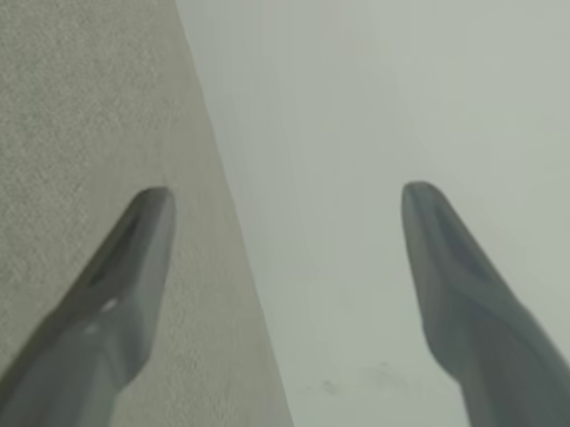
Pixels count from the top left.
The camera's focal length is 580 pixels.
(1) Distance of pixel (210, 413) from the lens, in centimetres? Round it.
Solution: Estimated at 39 cm.
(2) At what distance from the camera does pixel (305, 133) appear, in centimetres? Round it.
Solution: Looks like 70 cm.
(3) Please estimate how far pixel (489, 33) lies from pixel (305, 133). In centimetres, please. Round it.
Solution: Somewhere around 24 cm.
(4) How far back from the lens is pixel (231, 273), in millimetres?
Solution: It's 457 mm away.
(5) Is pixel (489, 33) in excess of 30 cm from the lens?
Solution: yes
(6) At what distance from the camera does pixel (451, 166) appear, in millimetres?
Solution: Around 707 mm.
